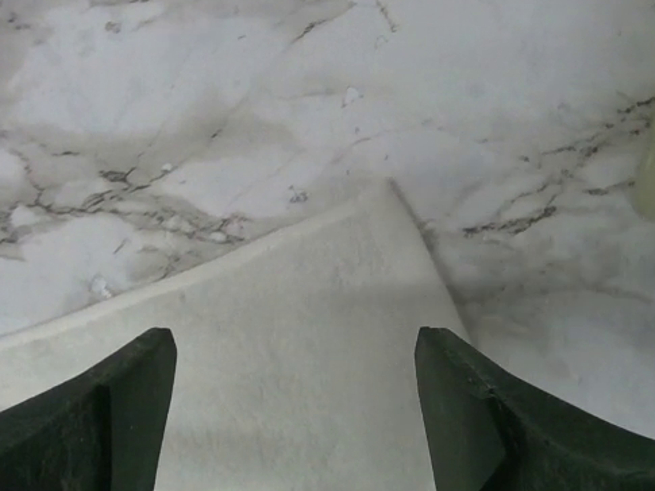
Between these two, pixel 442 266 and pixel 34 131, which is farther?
pixel 34 131

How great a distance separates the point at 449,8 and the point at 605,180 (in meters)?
0.077

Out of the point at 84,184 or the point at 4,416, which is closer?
the point at 4,416

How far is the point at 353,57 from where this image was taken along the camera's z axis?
212 mm

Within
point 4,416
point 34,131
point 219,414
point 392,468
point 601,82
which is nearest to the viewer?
point 4,416

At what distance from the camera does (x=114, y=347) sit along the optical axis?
24.7 cm

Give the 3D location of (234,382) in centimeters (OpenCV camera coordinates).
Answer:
(-3.7, 5.5, 23.1)

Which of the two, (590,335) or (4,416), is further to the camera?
(590,335)

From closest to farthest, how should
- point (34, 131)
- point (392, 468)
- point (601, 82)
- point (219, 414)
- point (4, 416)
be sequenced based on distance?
point (4, 416) → point (601, 82) → point (392, 468) → point (219, 414) → point (34, 131)

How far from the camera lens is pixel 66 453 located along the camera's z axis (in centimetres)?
8.3

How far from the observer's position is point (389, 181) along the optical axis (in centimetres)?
21.0

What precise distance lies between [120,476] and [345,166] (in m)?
0.138

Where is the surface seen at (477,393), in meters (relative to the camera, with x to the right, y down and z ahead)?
(0.025, 0.025, 0.097)

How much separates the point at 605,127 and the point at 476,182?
4.4 cm

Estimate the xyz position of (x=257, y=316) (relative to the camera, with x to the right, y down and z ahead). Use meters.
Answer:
(-0.027, 0.028, 0.227)

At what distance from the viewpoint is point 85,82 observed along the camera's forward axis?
0.246 meters

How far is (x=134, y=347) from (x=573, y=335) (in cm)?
14.1

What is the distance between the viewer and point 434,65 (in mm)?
203

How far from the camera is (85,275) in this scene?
9.85 inches

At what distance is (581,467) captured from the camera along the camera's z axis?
0.062 m

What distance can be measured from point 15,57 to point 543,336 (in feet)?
0.806

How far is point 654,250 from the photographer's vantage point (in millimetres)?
185

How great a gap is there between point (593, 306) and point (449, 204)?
0.058 m
